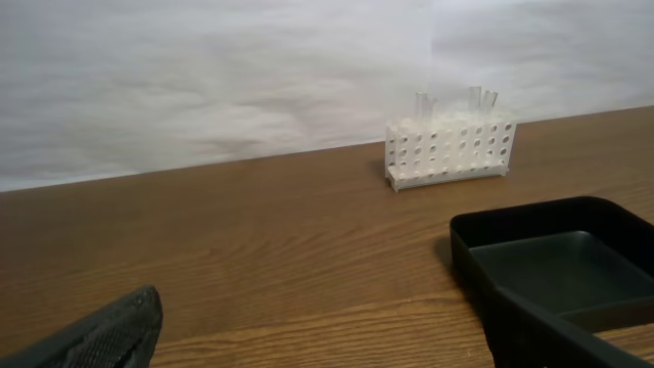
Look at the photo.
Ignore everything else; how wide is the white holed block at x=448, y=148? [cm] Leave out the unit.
9.8
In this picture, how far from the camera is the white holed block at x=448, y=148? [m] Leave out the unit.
0.482
